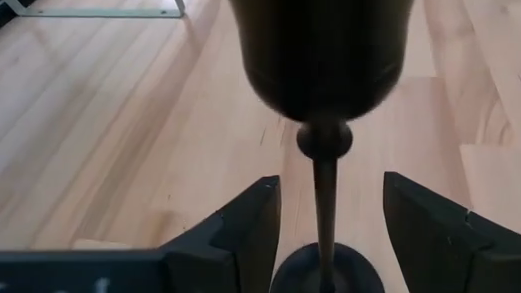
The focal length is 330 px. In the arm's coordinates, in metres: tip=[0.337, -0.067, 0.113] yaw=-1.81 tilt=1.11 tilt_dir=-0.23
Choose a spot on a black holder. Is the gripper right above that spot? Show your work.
Black holder: pixel (327, 278)
Spot straight below the gripper: (327, 282)
Error right in the image ≈ -0.001 m
Error up in the image ≈ -0.006 m
Image right, in the arm's axes = (cos(yaw), sin(yaw)) = (cos(-1.81), sin(-1.81)) = (-0.237, -0.972)
Image up, in the arm's axes = (-sin(yaw), cos(yaw)) = (0.972, -0.237)
Move = error right × image right + error up × image up = -0.001 × (-0.237, -0.972) + (-0.006) × (0.972, -0.237) = (-0.006, 0.002) m
Target = tip + move = (0.337, -0.067) + (-0.006, 0.002) = (0.331, -0.065) m
Distance to move = √((-0.006)² + 0.002²) = 0.006 m
Lined up (within 0.02 m)? 0.006 < 0.02, so yes
